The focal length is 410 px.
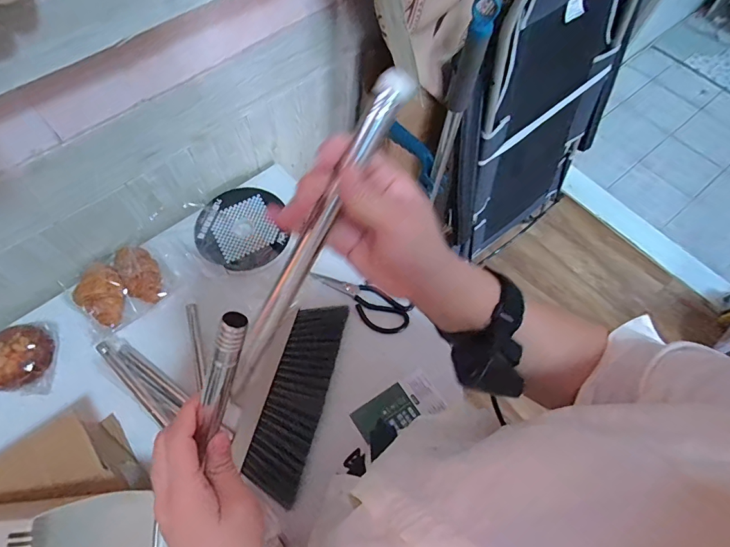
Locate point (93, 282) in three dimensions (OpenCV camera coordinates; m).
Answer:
(-0.453, 0.015, 0.637)

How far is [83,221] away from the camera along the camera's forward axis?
0.623 metres

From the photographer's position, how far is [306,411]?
0.614 m

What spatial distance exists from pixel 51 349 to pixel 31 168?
11.49 inches

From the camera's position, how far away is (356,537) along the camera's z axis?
0.901 feet

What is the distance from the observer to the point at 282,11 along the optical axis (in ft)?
1.939

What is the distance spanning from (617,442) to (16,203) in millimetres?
721

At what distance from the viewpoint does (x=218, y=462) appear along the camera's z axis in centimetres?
27.7

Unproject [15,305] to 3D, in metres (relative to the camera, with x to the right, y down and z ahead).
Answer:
(-0.583, 0.053, 0.625)

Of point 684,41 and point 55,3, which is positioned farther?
point 684,41

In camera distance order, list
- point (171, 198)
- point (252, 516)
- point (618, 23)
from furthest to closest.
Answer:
point (618, 23) → point (171, 198) → point (252, 516)

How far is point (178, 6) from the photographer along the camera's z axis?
47.6 cm

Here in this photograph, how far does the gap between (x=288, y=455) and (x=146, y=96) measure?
0.548 metres

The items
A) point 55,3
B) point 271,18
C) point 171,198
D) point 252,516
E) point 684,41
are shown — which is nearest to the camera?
point 252,516

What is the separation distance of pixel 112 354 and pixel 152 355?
2.30 inches

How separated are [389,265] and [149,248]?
0.569 meters

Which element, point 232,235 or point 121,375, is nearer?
point 121,375

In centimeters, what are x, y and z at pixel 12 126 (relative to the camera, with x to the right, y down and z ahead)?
(-42.8, -17.9, 45.4)

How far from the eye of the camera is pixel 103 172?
1.926 ft

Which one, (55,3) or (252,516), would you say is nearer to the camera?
(252,516)

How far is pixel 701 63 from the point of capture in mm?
2096

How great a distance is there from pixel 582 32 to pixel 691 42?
5.530 feet

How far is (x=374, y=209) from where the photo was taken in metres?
0.271
